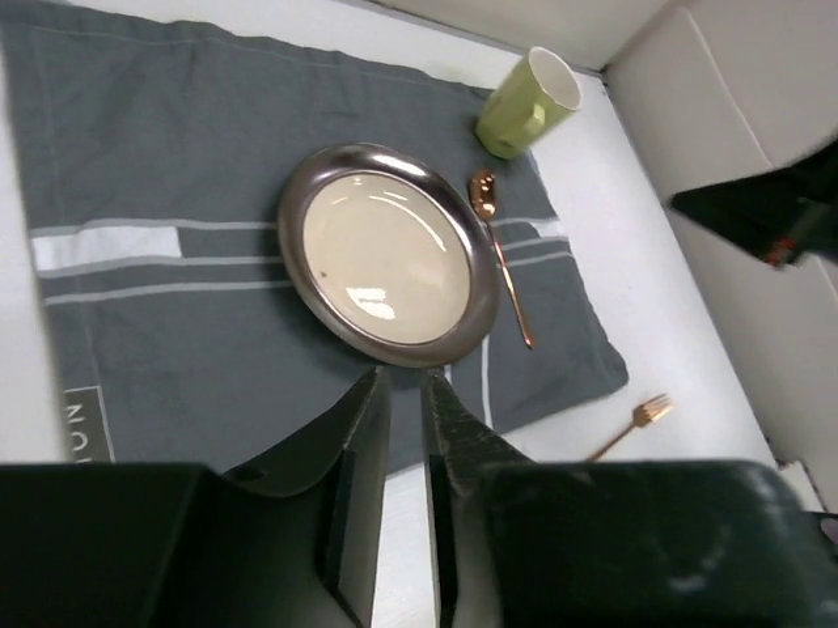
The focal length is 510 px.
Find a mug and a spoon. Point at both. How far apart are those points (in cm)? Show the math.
Mug: at (540, 92), depth ≈ 53.8 cm
Spoon: at (481, 186), depth ≈ 57.0 cm
Gap across the image ≈ 10.9 cm
Depth gap = 57.0 - 53.8 = 3.2 cm
Straight-line distance = √(gap across the image² + depth gap²) = √(10.9² + 3.2²) = 11.4 cm
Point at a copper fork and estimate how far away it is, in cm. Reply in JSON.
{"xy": [656, 408], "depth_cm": 61.9}
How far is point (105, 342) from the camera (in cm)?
32.6
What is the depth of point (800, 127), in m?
0.724
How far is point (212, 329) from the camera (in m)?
0.365
